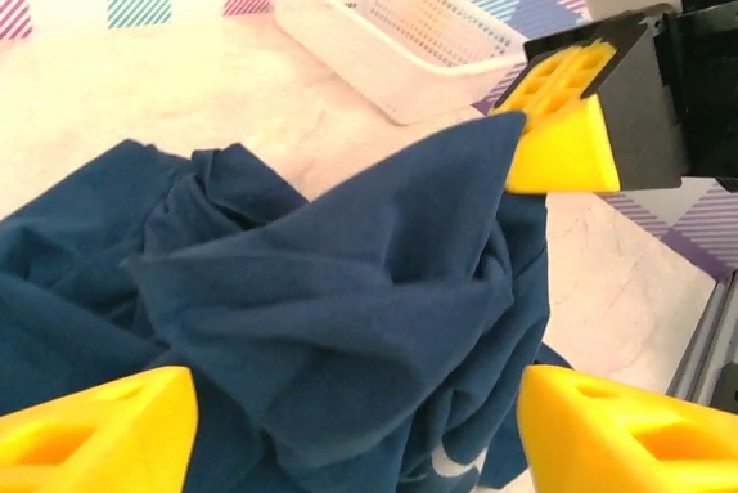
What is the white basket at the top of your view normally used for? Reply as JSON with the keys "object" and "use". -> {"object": "white basket", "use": "holding and storing small items"}
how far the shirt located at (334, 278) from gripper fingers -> 8.4 cm
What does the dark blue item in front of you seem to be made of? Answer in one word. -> Fabric
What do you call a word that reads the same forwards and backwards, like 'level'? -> A palindrome
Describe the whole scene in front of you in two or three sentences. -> A crumpled piece of dark blue cloth lies on a pale surface, and a black gripper with yellow tips on the right is holding part of it up. Two more yellow fingertips show at the bottom corners of the view. A white basket with a perforated side sits behind the cloth, near some striped and checked patterns.
